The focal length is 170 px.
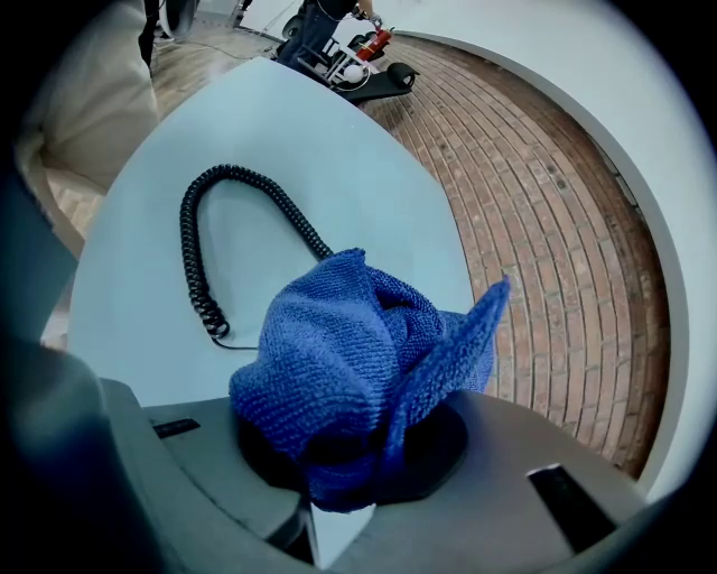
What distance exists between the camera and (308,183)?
0.17 m

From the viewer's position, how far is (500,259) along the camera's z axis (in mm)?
479

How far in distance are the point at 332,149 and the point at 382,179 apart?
112 mm

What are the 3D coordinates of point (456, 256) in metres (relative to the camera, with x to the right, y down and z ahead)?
(0.314, -0.093, 0.491)

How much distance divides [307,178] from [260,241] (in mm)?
100

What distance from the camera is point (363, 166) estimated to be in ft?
0.84

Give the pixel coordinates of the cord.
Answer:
[192,253]

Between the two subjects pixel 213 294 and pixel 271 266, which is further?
pixel 271 266

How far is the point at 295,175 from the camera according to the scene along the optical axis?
0.16 metres

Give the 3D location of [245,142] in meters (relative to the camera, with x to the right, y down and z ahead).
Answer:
(-0.120, -0.152, 0.129)

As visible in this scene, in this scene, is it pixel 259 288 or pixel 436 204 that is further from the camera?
pixel 436 204

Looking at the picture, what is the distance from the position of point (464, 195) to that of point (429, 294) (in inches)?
22.59

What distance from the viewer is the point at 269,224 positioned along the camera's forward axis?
0.445 feet

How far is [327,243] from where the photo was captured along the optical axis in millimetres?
171

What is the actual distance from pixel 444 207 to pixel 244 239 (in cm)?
64.0

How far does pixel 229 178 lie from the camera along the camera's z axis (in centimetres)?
11.3

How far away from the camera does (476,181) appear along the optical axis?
546mm

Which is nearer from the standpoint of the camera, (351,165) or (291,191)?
(291,191)

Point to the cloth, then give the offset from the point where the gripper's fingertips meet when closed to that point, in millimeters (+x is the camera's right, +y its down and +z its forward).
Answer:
(359, 360), offset (7, -18, -32)
